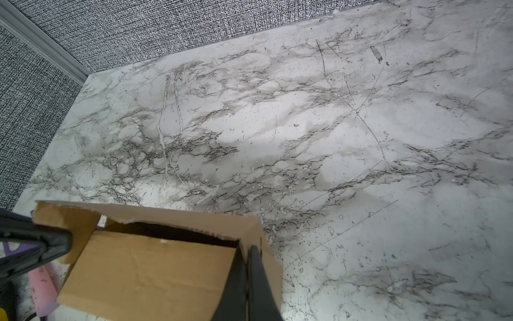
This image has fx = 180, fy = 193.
[request] distance left right from fingers to the box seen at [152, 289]? No need to be exact.
[reply] Left: 6 cm
[request] Tell me the up/down offset of the box relative to the end effector's line of sight in the wrist image. No need to be exact.
[reply] Down: 4 cm
